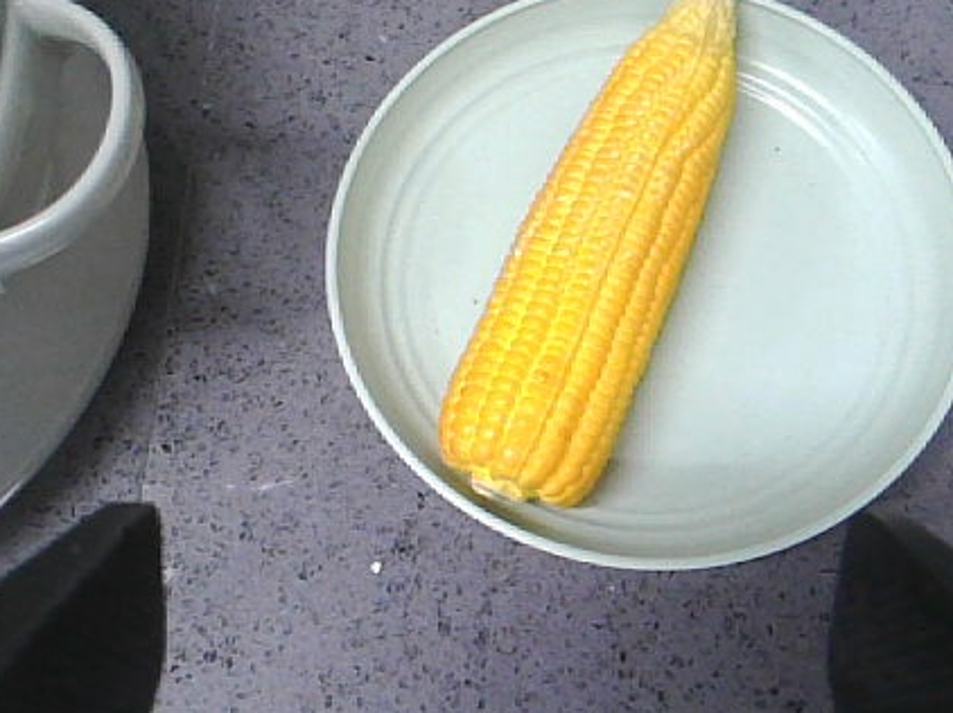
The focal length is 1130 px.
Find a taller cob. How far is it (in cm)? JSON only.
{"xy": [547, 373], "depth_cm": 30.3}
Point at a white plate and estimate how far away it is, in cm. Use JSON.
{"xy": [809, 362], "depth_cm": 34.7}
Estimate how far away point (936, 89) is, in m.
0.391
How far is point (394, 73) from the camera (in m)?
0.407
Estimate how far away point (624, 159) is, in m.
0.322
